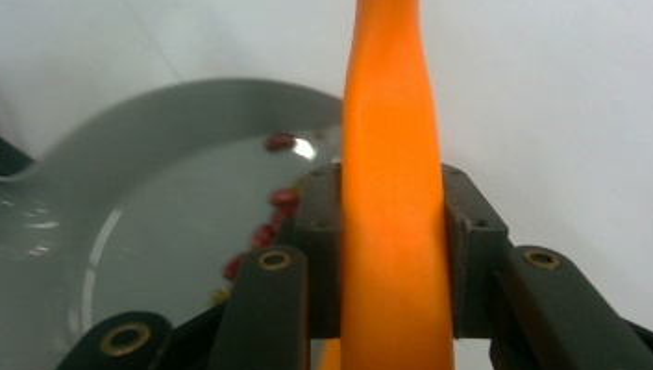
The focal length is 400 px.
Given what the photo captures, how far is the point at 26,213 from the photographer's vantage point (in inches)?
7.27

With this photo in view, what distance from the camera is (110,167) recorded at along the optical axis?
0.623 feet

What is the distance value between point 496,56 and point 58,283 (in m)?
0.25

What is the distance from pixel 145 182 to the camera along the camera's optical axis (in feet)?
0.67

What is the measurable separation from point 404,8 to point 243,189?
0.13 m

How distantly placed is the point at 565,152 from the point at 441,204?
0.14 meters

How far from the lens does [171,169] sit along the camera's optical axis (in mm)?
206

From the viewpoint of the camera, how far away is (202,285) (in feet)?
0.61

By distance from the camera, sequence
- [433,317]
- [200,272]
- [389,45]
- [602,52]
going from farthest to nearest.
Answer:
[602,52] > [200,272] > [389,45] > [433,317]

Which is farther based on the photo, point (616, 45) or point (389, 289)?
point (616, 45)

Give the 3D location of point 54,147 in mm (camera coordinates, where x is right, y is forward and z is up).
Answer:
(-116, 176, 16)

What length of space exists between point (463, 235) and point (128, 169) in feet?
0.56

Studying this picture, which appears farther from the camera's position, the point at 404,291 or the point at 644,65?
the point at 644,65

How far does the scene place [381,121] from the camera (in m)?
0.09

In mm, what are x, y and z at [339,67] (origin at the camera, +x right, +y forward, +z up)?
(8, 227, 67)

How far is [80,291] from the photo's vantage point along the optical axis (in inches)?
7.53

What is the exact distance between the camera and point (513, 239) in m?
0.18

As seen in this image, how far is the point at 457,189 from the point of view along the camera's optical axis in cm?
8.9

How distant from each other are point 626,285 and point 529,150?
0.07 metres

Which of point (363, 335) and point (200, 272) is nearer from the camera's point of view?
point (363, 335)

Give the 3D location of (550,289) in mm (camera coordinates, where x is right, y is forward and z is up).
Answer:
(35, 61, -16)

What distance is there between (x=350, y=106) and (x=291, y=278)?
0.152 feet

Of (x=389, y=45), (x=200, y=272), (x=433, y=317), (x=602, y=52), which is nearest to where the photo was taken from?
(x=433, y=317)
